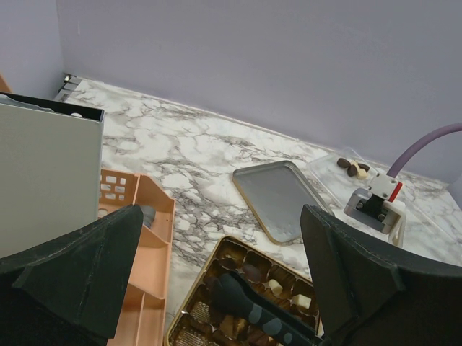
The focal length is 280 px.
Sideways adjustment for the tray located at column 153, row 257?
left 11cm
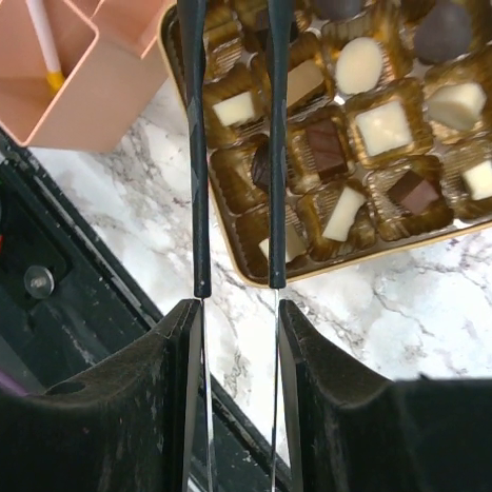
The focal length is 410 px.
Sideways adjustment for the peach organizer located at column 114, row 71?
left 8cm
